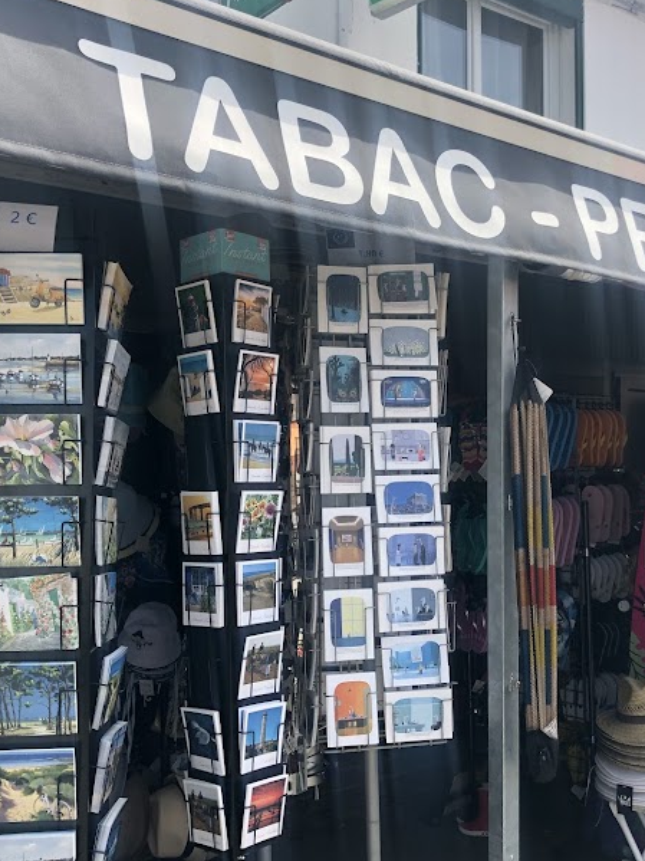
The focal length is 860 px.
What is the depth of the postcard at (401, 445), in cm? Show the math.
Endpoints: (372, 448), (438, 448)
Real span ~ 21.8 cm
Apparent span = 438 - 372 = 66 px
Distance = focal length * real span / apparent span = 860 * 21.8 / 66 = 284.1 cm
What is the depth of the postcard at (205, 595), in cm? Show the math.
Endpoints: (203, 562), (203, 627)
Real span ~ 20.0 cm
Apparent span = 627 - 562 = 65 px
Distance = focal length * real span / apparent span = 860 * 20.0 / 65 = 264.6 cm
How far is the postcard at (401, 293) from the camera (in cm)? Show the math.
Endpoints: (368, 290), (435, 290)
Real span ~ 22.8 cm
Apparent span = 435 - 368 = 67 px
Distance = focal length * real span / apparent span = 860 * 22.8 / 67 = 292.7 cm
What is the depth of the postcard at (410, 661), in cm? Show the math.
Endpoints: (380, 660), (448, 660)
Real span ~ 21.9 cm
Apparent span = 448 - 380 = 68 px
Distance = focal length * real span / apparent span = 860 * 21.9 / 68 = 277.0 cm
